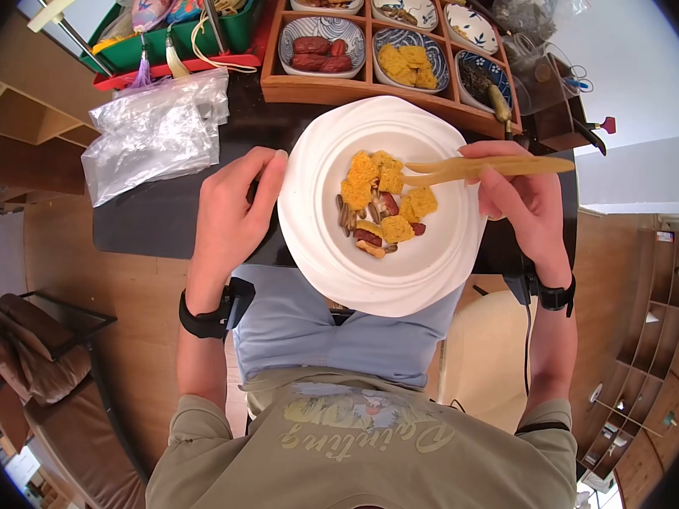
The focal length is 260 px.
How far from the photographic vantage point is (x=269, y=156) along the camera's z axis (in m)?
0.21

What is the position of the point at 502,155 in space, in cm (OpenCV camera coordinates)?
(13.4, -8.0, 17.3)

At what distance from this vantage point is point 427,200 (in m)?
0.27

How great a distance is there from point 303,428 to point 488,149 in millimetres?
341

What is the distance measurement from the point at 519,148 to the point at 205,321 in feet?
1.14

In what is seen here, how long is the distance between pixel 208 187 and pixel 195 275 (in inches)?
3.51

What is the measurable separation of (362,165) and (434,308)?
0.31 m

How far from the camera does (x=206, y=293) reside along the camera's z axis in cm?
23.4

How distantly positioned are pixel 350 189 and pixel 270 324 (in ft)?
1.04

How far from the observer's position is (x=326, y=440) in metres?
0.24

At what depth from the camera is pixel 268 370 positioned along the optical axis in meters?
0.43

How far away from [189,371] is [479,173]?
0.39 m

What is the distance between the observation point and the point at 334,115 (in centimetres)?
22.5

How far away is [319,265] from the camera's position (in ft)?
0.78

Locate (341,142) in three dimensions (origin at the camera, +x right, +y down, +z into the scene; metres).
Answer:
(0.002, -0.105, 0.230)

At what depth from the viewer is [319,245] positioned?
0.24 meters

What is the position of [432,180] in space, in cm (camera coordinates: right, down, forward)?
(9.0, -7.1, 23.5)

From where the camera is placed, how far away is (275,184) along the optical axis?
0.21 m
